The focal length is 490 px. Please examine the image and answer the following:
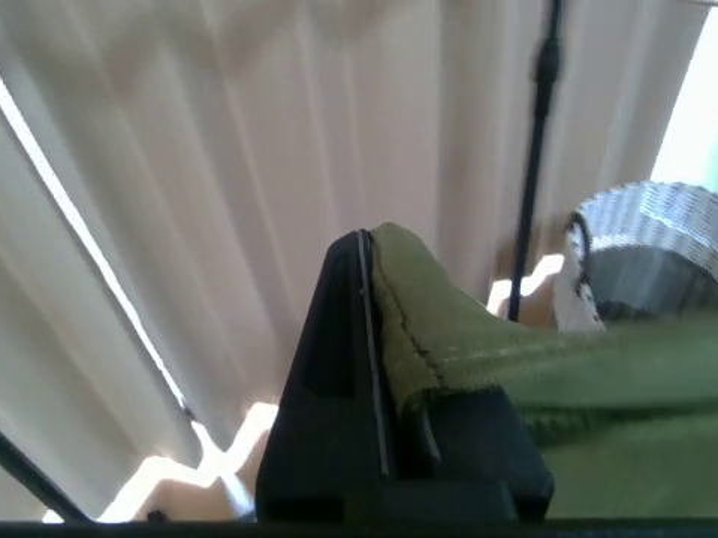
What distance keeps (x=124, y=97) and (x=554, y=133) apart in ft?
2.81

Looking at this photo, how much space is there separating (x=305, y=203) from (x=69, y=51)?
1.332 ft

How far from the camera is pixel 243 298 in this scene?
0.89m

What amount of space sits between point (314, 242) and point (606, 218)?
0.57m

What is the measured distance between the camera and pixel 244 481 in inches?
41.23

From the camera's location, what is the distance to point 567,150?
1.12m

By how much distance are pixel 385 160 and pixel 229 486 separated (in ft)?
2.46

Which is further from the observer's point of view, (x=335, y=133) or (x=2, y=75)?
(x=335, y=133)

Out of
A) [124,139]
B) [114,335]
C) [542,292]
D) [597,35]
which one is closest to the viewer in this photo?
[124,139]

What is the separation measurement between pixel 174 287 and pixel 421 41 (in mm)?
571

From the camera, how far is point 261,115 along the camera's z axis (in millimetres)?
724

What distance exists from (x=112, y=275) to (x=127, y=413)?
1.072ft

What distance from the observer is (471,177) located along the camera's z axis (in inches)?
39.33

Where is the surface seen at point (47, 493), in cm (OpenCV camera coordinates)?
(-39.6, 28.6, 59.1)

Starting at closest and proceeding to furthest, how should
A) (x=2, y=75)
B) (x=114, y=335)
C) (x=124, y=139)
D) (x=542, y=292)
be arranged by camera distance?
(x=2, y=75)
(x=124, y=139)
(x=114, y=335)
(x=542, y=292)

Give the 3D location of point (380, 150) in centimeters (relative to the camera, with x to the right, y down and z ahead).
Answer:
(3.7, -20.9, 86.0)

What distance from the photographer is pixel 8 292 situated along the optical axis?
68.3 cm

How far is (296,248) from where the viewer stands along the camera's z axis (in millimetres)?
890

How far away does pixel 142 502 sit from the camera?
0.99 metres

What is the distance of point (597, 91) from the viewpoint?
1069mm

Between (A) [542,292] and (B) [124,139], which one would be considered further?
(A) [542,292]

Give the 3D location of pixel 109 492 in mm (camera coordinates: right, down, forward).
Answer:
(-517, 464, 975)

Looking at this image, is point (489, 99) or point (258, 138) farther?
point (489, 99)
